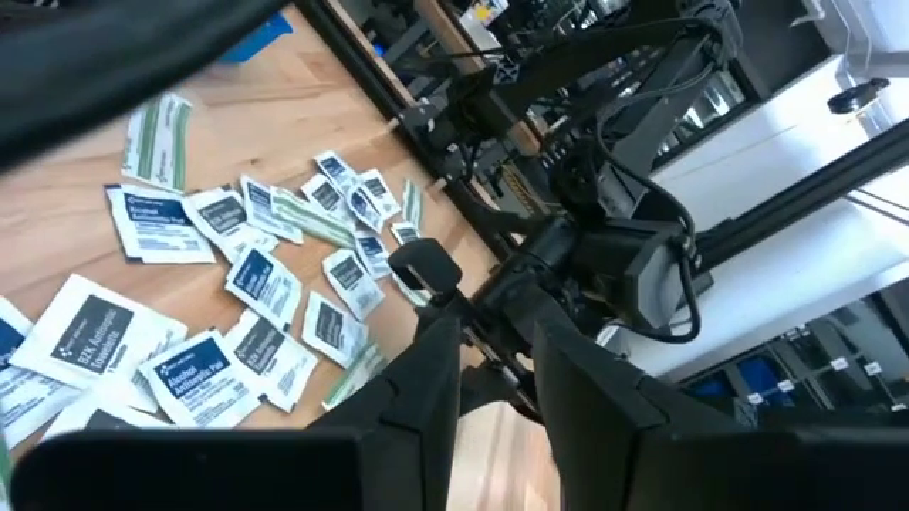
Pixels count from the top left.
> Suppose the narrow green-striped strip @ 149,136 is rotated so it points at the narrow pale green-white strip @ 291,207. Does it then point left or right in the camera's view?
right
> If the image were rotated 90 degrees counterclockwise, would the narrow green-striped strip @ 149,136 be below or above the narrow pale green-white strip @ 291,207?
below
